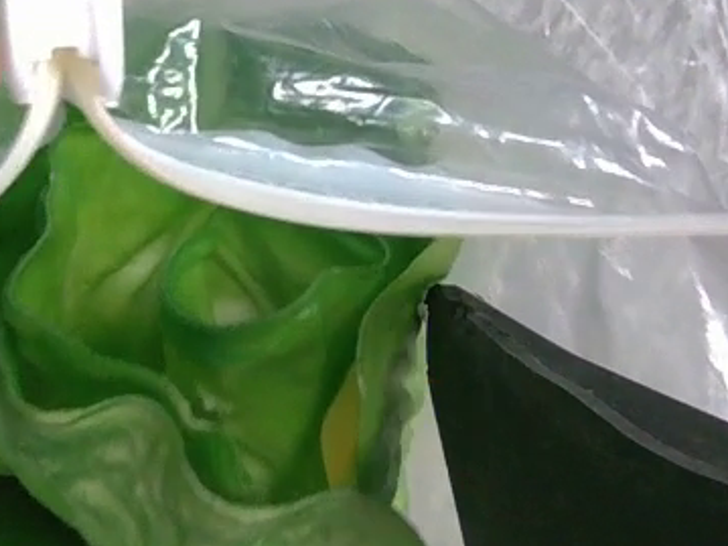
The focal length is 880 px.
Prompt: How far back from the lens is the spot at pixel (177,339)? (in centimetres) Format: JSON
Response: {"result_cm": 13.7}

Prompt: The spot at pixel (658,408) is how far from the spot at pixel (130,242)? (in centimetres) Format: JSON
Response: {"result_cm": 8.1}

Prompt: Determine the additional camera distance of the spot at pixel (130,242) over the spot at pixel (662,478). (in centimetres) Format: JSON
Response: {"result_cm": 5.9}

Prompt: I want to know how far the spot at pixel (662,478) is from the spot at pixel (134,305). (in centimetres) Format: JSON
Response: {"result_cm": 8.6}

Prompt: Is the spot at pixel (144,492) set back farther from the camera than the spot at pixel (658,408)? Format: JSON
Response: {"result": true}

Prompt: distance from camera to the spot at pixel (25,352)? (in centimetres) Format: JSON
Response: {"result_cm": 12.9}

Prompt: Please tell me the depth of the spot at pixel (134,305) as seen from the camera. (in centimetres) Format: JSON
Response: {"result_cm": 14.0}

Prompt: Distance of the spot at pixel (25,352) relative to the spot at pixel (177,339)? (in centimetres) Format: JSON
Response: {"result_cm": 2.4}

